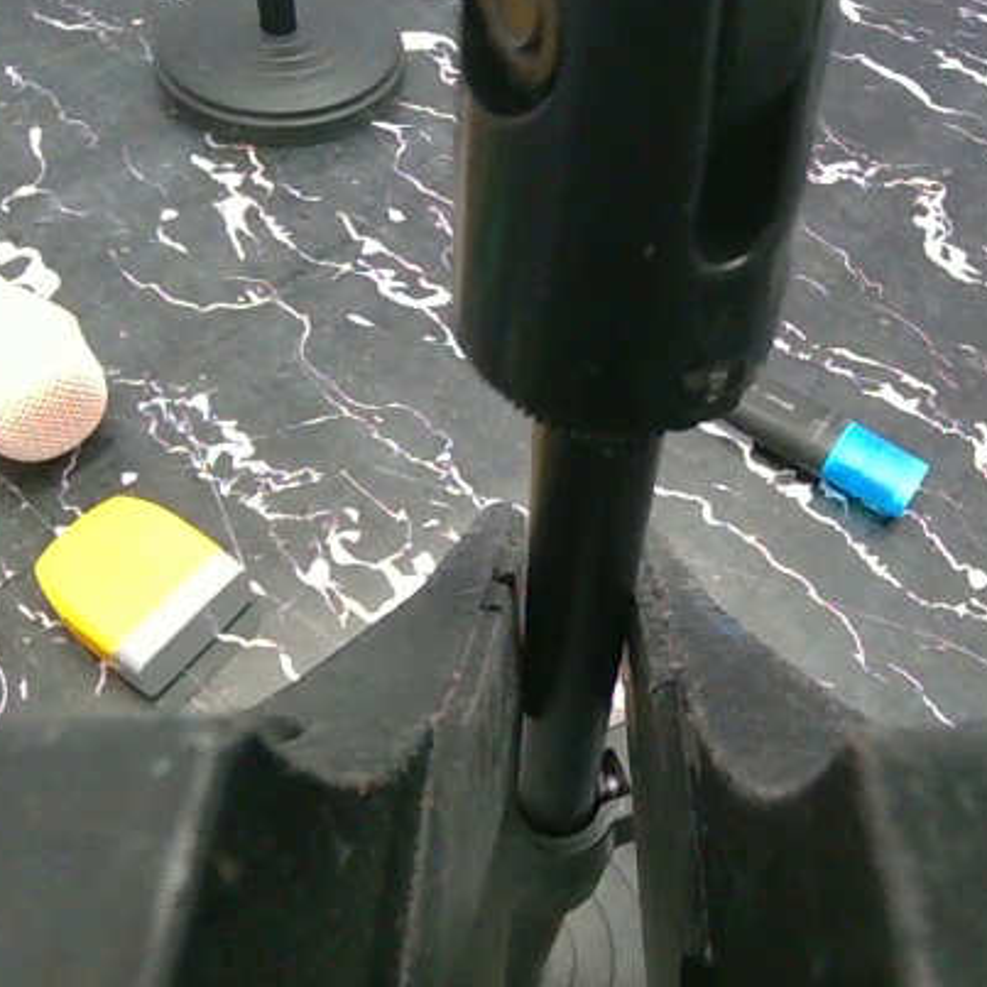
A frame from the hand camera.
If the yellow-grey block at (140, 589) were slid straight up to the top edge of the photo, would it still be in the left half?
yes

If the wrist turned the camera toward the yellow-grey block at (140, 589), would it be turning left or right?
left

